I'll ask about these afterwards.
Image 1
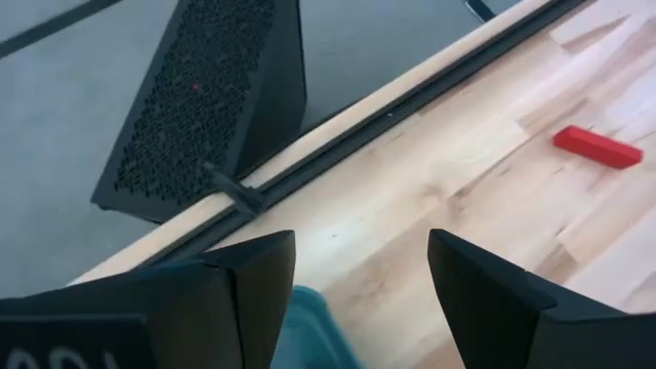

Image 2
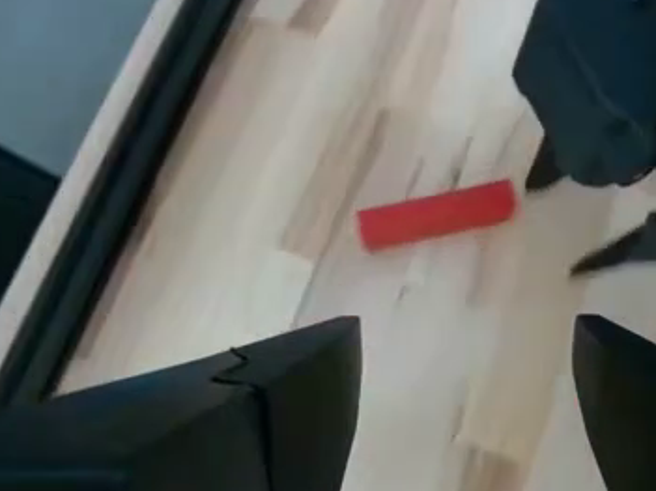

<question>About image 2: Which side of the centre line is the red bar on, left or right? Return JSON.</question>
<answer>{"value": "right"}</answer>
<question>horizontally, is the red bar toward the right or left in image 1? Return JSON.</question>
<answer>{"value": "right"}</answer>
